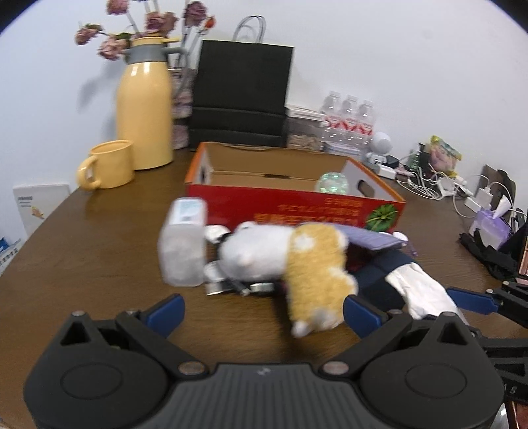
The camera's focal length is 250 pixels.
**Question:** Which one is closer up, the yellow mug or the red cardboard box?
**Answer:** the red cardboard box

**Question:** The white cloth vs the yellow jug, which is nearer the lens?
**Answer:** the white cloth

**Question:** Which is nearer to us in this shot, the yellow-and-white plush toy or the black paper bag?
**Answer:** the yellow-and-white plush toy

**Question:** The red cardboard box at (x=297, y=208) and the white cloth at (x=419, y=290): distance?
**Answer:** 0.192 meters

